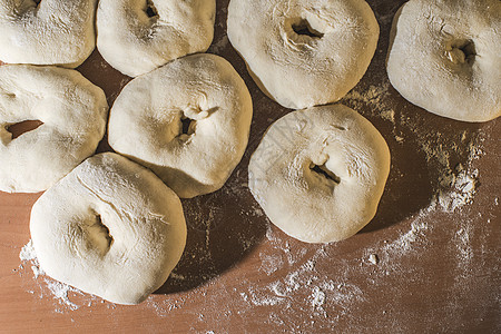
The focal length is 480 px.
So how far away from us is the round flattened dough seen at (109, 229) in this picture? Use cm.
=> 35.8 centimeters
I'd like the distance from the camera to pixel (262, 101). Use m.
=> 0.379 meters
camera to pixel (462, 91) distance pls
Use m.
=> 0.358 meters
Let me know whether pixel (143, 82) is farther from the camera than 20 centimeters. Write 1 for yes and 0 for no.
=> 1
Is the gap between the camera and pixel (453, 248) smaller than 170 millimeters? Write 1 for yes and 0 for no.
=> 0
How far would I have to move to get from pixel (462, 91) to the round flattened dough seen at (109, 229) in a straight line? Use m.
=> 0.285 meters
